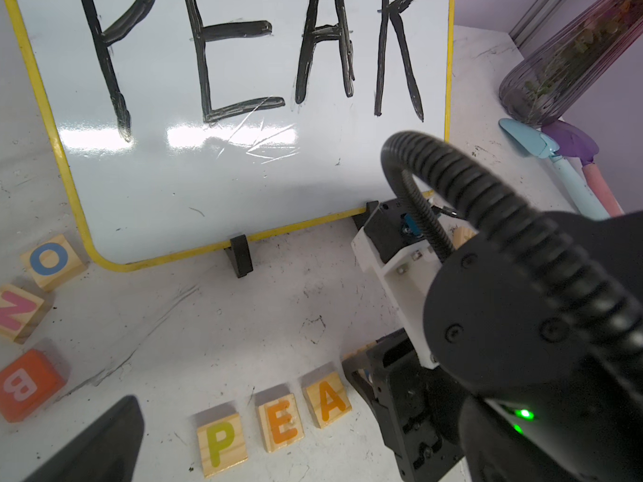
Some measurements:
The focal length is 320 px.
The vertical component of the whiteboard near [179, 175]'s offset from the gripper axis, in the wrist image, is 1.7 centimeters up.
Distance from the claw tips to the block near [29, 381] is estimated at 21.3 centimeters.
I need to move sideways to line up with the whiteboard, and the move is 9.6 centimeters to the left.
